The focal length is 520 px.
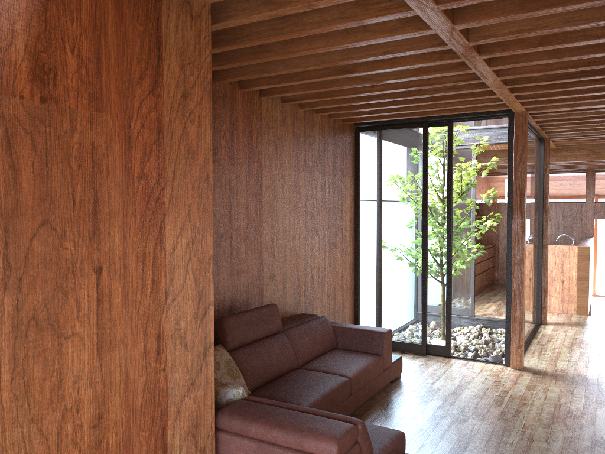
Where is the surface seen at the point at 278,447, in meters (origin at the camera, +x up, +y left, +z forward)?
(-0.89, 0.13, 2.16)

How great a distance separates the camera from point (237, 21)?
2360mm

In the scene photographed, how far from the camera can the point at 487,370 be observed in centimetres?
467

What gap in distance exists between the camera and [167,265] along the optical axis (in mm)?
1988

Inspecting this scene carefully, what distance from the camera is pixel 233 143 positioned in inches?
144

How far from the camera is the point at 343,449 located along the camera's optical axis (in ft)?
6.74

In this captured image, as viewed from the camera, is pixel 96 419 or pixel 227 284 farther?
pixel 227 284

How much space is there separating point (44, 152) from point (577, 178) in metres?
9.54

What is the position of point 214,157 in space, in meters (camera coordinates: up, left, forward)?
(0.48, 0.65, 3.50)

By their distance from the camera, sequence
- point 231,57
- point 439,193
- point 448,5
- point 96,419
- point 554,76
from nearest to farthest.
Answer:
1. point 96,419
2. point 448,5
3. point 231,57
4. point 554,76
5. point 439,193

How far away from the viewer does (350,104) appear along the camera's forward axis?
4278 millimetres

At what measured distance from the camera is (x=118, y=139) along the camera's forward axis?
178 centimetres

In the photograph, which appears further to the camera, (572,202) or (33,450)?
(572,202)

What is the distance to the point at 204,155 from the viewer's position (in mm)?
2160

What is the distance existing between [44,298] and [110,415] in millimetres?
490

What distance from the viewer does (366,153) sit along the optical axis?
17.7 feet

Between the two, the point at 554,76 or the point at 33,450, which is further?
the point at 554,76

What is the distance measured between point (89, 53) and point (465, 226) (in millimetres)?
4651

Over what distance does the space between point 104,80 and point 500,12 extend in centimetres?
170

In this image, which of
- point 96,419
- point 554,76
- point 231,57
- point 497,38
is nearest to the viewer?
point 96,419

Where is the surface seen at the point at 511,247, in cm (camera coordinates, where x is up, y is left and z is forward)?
(-16, -182, 474)

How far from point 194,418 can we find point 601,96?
12.5ft

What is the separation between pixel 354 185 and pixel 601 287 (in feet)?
26.8
